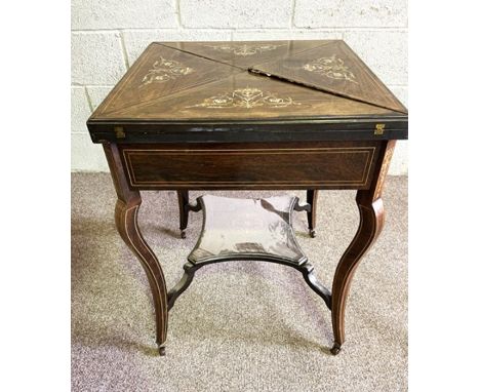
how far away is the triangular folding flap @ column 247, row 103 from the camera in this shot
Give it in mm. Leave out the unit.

817

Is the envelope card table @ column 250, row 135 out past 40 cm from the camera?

Yes.

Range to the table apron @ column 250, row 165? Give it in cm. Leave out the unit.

80.8

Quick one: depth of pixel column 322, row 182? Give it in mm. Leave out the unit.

819

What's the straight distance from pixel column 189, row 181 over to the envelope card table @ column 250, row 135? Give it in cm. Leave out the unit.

14.6

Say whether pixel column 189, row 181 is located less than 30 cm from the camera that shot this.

No.

